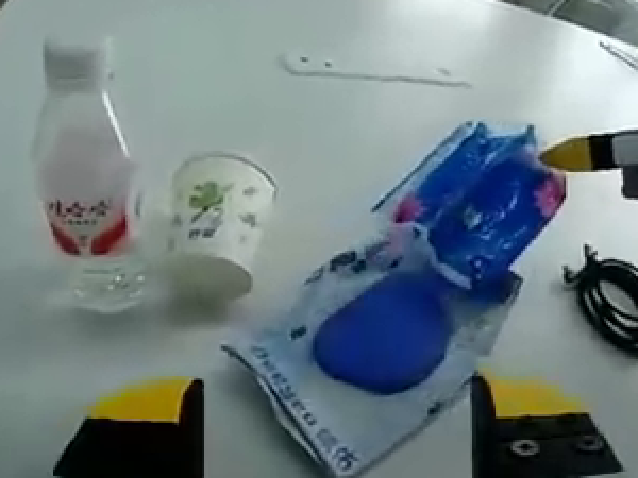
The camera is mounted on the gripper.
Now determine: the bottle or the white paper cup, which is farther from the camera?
white paper cup
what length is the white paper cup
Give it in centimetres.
9.6
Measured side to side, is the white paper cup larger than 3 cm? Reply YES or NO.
YES
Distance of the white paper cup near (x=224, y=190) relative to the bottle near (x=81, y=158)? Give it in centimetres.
11.0
